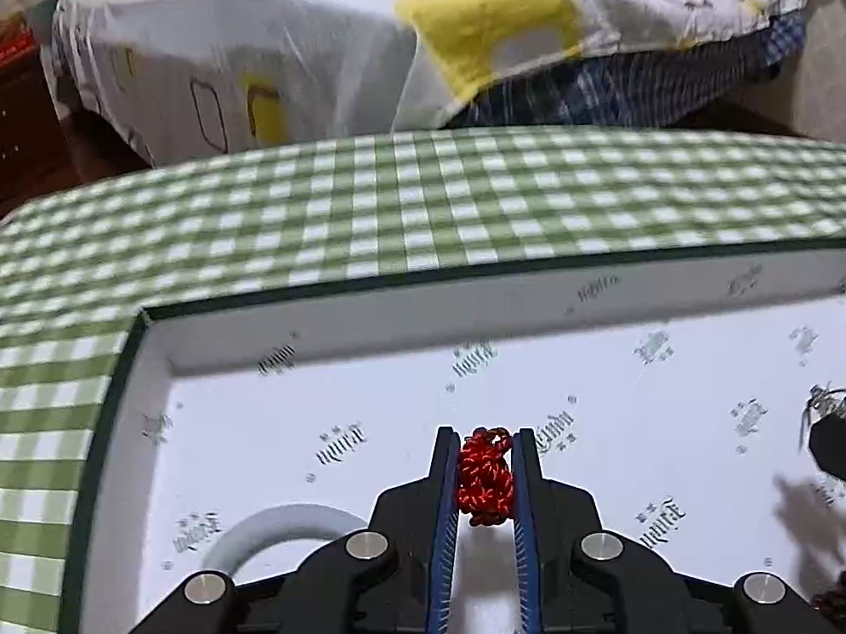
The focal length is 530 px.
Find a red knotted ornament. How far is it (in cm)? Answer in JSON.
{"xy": [482, 481], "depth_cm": 11.2}
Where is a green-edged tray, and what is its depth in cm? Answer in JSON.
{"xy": [656, 265], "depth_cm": 19.9}
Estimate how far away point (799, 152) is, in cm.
39.4
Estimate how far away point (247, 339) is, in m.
0.18
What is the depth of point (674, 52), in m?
0.68
